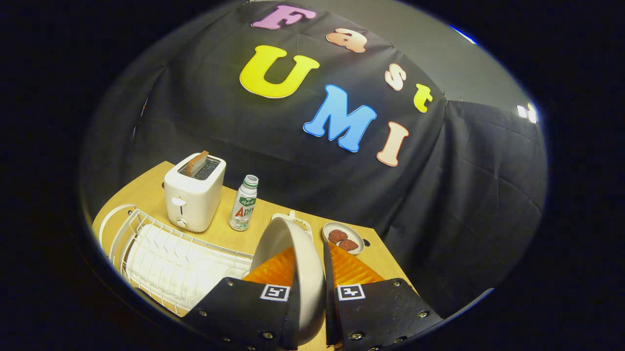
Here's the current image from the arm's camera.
lens-to-table @ (229,234) distance (centimeters) ... 38.1
lens-to-big black cloth @ (273,142) distance (centimeters) ... 68.2
lens-to-spot at (402,185) distance (centimeters) ... 101.7
lens-to-spot at (341,132) distance (centimeters) ... 77.5
